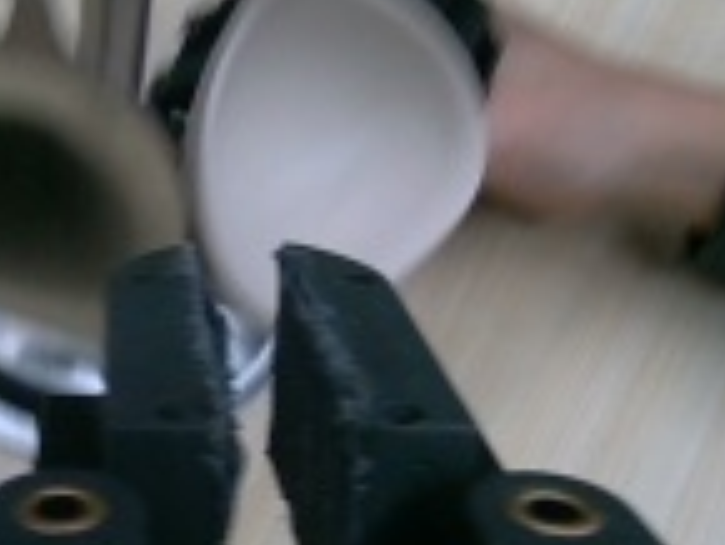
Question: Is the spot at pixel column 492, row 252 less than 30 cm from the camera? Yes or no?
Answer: no

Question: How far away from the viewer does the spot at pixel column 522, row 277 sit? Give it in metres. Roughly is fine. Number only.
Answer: 0.42

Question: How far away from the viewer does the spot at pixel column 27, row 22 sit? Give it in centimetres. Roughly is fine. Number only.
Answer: 22

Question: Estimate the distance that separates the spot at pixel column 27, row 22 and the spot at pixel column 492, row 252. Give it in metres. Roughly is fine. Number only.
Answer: 0.23

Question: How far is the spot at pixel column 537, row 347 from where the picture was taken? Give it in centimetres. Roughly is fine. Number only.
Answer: 40

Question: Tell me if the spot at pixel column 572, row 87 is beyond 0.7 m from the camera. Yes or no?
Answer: no

